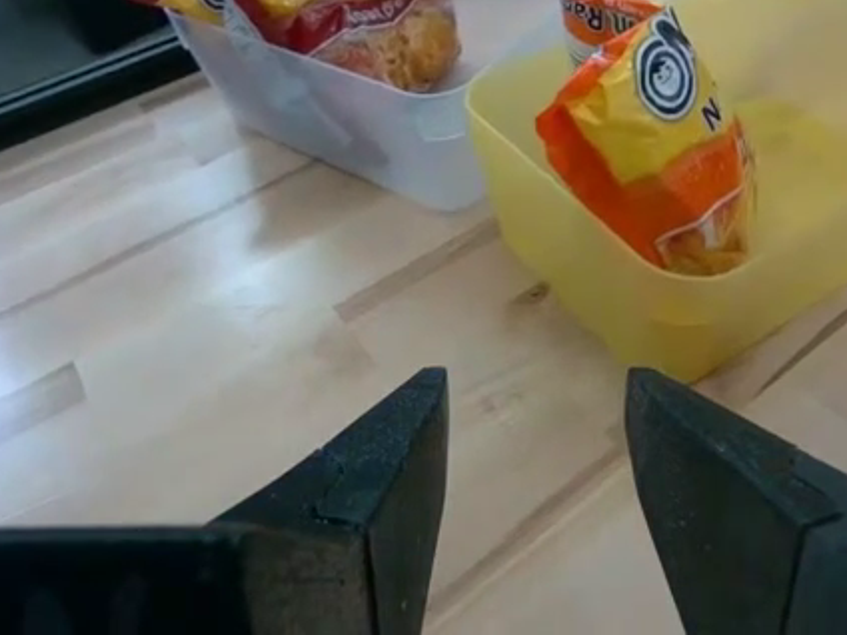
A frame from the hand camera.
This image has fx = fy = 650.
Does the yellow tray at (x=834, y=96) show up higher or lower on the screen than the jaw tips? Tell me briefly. The yellow tray at (x=834, y=96) is higher in the frame.
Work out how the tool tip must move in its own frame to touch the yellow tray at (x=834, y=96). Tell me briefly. Move 157 mm right, 34 mm up and 220 mm forward.
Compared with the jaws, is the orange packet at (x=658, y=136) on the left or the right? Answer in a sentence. Relative to the gripper, the orange packet at (x=658, y=136) is on the right.
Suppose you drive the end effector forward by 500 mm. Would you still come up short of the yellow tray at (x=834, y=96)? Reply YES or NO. NO
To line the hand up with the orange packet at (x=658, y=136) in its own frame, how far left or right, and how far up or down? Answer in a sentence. It's 40 mm right and 32 mm up in the gripper's frame.
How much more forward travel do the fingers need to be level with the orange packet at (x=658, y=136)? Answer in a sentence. Counting only the direction the gripper points, the orange packet at (x=658, y=136) is ahead of the jaw tips by 88 mm.
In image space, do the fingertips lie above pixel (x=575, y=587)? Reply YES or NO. YES.
